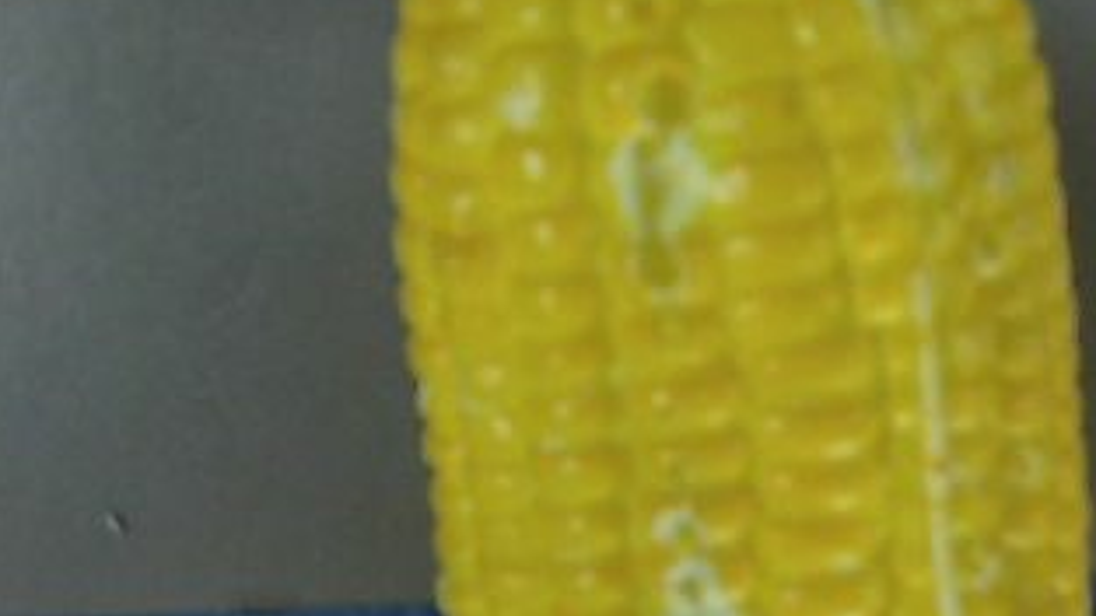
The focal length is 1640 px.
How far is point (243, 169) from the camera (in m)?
0.160
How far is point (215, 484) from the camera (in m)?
0.163
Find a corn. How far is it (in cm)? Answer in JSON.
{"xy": [733, 201], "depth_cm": 10.4}
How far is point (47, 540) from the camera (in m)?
0.162
